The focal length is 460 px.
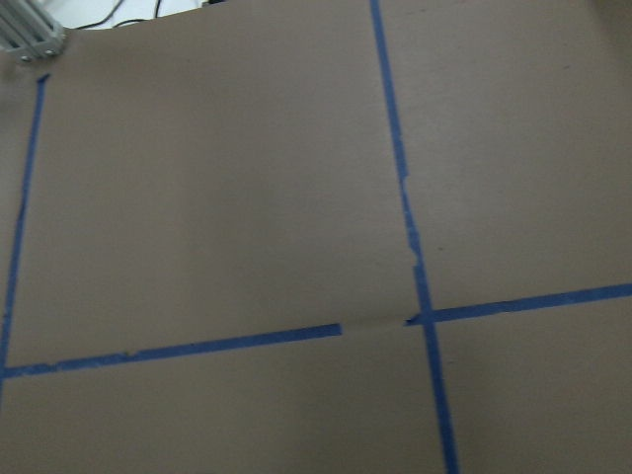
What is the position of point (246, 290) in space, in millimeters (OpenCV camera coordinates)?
(-64, 50, 412)

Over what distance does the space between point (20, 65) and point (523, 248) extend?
60.8cm

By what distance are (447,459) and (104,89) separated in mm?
513

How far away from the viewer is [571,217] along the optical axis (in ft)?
1.256

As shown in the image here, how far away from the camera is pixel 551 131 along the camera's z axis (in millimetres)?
412

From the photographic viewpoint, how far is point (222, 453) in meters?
0.368

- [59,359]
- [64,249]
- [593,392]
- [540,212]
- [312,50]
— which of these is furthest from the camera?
[312,50]

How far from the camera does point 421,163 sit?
42.4 centimetres

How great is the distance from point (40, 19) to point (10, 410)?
41.5 centimetres

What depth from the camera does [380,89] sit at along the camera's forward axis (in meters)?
0.459

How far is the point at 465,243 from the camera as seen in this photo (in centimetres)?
39.2

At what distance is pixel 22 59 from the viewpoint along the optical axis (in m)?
0.549

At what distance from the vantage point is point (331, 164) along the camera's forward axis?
0.440 metres

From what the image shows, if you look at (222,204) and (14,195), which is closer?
(222,204)

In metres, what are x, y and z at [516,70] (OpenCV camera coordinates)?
(0.192, -0.159, 0.439)

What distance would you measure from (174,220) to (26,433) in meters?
0.228

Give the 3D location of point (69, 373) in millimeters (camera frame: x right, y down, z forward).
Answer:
(-225, 126, 414)

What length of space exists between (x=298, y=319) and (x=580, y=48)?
1.211 ft

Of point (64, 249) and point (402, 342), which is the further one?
point (64, 249)

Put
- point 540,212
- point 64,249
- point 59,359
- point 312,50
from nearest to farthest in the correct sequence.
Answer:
point 540,212, point 59,359, point 64,249, point 312,50

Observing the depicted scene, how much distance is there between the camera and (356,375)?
0.371 m

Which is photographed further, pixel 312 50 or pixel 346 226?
pixel 312 50

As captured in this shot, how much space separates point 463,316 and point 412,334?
44mm
